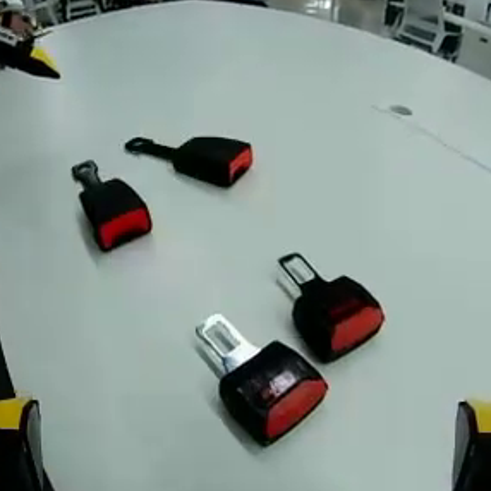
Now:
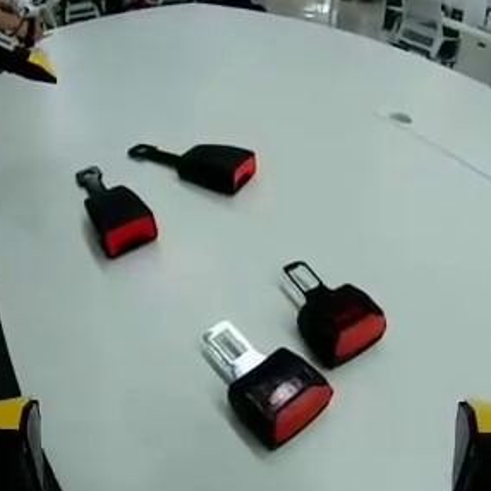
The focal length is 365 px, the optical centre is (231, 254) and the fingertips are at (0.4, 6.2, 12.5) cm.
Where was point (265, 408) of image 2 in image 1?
[257, 403]
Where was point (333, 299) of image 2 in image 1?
[329, 291]
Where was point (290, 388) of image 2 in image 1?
[284, 383]
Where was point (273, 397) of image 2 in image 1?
[266, 392]
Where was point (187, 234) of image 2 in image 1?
[182, 226]
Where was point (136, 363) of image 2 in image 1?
[128, 357]
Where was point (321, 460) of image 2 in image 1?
[317, 456]
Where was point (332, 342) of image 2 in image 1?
[327, 336]
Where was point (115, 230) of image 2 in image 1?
[109, 223]
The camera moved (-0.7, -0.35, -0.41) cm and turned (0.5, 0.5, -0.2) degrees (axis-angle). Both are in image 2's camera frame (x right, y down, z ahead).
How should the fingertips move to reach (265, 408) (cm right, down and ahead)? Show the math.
Same point in image 1: (257, 403)
Lens distortion: too large to triangulate
Depth ≈ 19.8 cm
Right of the camera ≈ 2.0 cm
Down from the camera ≈ 8.9 cm
Offset = (right, down, depth) - fingertips = (2.0, 8.9, 19.8) - (0.4, 6.2, 12.5) = (1.6, 2.7, 7.3) cm
Is that point where the fingertips would close? no
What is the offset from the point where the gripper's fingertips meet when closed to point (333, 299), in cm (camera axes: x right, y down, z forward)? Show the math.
Same point in image 1: (329, 291)
Lens distortion: small
Corrected for the turn = (329, 291) rotated by (-0.5, -0.5, 0.2) degrees = (326, 294)
Parallax in x = 326 - 333 = -7 px, too small to triangulate
Depth ≈ 25.5 cm
Right of the camera ≈ 7.4 cm
Down from the camera ≈ 3.2 cm
Offset = (right, down, depth) - fingertips = (7.4, 3.2, 25.5) - (0.4, 6.2, 12.5) = (7.0, -3.0, 13.0) cm
Is that point where the fingertips would close? no
